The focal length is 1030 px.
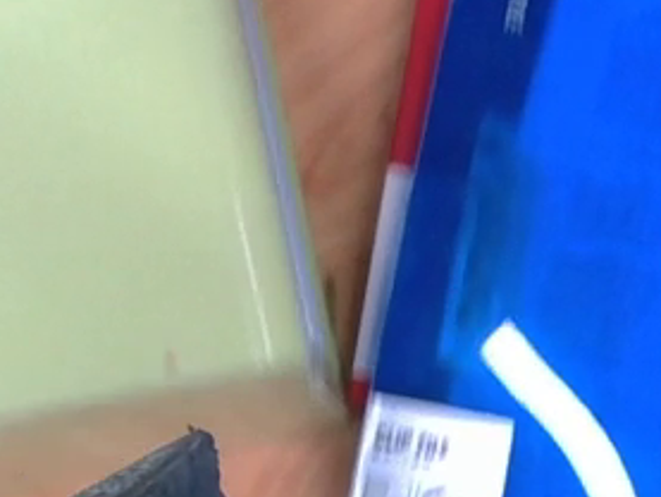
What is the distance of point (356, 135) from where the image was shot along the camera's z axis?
1.432 feet

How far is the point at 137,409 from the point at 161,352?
0.065ft

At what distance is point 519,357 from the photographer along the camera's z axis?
376 mm

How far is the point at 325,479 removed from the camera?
40.4 cm

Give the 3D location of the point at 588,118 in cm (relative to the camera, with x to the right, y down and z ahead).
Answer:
(10.1, -5.1, 39.8)

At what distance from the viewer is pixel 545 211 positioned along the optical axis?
390 millimetres

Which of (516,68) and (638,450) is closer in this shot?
(638,450)

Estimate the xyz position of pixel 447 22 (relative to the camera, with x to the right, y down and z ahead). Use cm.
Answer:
(4.7, -8.7, 40.9)

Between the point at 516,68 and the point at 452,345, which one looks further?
the point at 516,68

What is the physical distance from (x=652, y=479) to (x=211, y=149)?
0.21 metres

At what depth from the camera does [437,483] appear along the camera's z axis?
0.36 metres

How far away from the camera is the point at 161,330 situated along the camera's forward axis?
0.772 ft

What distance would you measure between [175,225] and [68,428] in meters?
0.06

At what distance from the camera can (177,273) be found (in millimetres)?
239

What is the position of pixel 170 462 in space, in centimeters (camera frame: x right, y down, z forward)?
(-1.9, 2.7, 13.3)

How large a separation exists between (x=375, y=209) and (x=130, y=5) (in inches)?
7.41

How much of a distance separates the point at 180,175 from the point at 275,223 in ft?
0.08

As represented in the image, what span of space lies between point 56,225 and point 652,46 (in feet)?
0.85

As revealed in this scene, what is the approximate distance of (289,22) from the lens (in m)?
0.45

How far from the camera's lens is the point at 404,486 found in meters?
0.36
